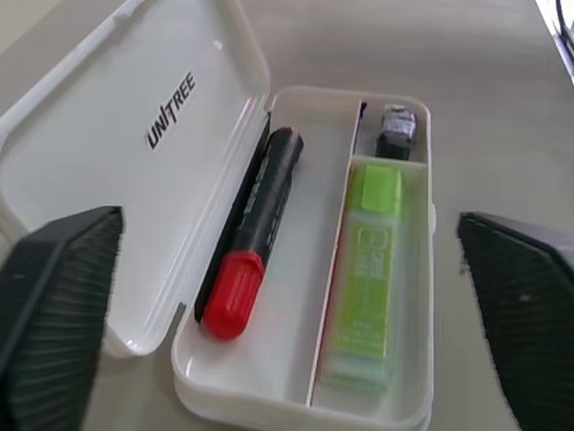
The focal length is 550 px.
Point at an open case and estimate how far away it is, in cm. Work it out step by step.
Position in the image: (131, 123)
Edge pixels: (51, 72), (433, 351)
Span in pixels = sqrt((433 - 51)^2 + (351 - 72)^2) = 473 px
Real span ≈ 15.9 cm
Distance from the camera = focal length * real span / span in pixels = 550 * 15.9 / 473 = 18.5 cm
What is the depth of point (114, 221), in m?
0.100
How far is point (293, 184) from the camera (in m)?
0.280
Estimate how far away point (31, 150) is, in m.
0.161
